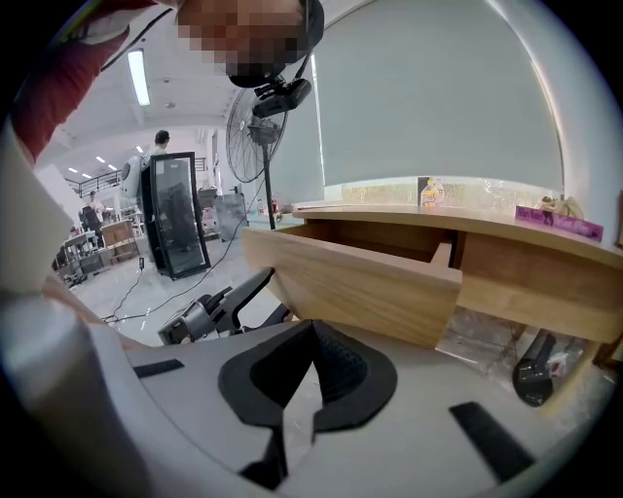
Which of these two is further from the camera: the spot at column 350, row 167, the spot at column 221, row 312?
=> The spot at column 350, row 167.
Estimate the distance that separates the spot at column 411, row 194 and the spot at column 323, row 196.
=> ~0.755 m.
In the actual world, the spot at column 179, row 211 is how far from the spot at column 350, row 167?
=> ~1.444 m.
